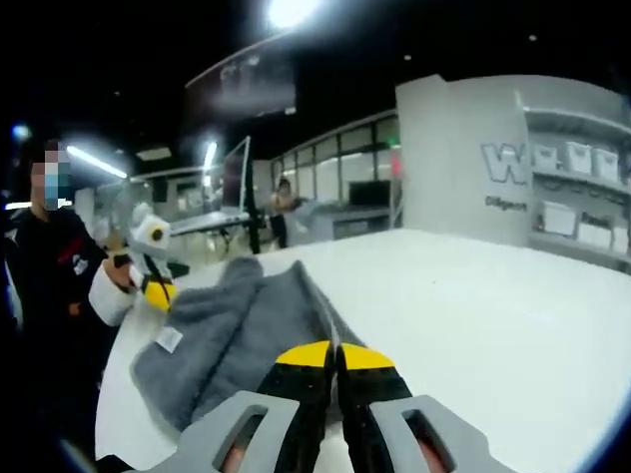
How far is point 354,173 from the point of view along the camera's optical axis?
4.04m

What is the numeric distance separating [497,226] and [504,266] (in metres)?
2.04

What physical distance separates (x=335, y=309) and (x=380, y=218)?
96.43 inches

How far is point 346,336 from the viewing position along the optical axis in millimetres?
235

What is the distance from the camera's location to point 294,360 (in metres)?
0.09

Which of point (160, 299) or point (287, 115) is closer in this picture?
point (160, 299)

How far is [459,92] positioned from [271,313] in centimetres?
305.5

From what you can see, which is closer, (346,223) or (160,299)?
(160,299)

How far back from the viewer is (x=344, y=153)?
4.16m

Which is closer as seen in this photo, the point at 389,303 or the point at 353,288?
the point at 389,303

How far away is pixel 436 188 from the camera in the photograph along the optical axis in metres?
2.27

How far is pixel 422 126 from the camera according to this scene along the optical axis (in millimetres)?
2188

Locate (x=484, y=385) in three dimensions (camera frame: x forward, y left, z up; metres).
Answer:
(0.117, -0.166, -0.147)

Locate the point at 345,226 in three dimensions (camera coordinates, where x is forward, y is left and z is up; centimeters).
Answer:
(233.1, -33.7, 11.7)

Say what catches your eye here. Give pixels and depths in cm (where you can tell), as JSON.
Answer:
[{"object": "small white tag", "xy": [169, 340]}, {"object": "towel", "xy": [246, 332], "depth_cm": 22.8}]

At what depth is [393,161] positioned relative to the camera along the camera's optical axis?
2487 mm

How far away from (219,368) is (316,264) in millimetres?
401

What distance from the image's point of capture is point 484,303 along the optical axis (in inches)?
10.38
